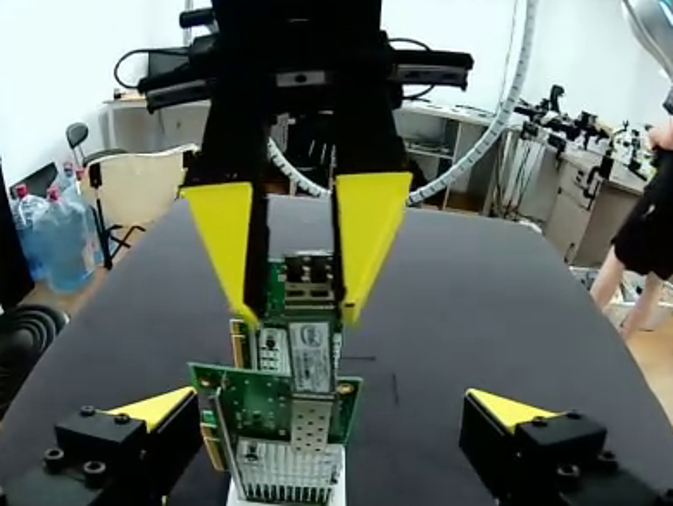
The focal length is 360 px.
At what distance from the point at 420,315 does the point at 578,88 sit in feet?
10.879

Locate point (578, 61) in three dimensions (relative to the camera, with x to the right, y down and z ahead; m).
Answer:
(2.151, -1.709, 2.355)

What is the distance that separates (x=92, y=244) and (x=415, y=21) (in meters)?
2.754

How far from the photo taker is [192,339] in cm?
33.0

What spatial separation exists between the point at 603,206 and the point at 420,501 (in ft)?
6.253

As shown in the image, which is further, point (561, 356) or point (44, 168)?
point (44, 168)

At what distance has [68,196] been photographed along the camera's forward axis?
137.6 cm

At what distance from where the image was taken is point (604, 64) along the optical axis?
7.537 ft

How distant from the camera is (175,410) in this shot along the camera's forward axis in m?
0.093

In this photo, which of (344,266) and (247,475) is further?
(247,475)

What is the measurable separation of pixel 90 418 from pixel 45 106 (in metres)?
2.544

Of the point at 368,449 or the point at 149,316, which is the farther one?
the point at 149,316

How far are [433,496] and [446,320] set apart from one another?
21.3cm

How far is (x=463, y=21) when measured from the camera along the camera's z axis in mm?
2392

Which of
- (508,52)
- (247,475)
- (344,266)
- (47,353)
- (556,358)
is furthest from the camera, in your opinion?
(508,52)

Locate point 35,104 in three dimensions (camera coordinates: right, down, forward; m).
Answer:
(-1.834, -0.929, 1.510)

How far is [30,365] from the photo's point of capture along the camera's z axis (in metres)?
0.493

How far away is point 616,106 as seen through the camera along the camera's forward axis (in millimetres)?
2443

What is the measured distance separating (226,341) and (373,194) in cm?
27.5

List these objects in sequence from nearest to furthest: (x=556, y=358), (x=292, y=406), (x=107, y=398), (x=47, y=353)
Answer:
(x=292, y=406), (x=107, y=398), (x=47, y=353), (x=556, y=358)

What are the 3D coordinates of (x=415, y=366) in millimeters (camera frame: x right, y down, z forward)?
(76, 109, 330)

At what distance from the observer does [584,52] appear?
230.3 centimetres

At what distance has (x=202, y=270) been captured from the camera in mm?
431
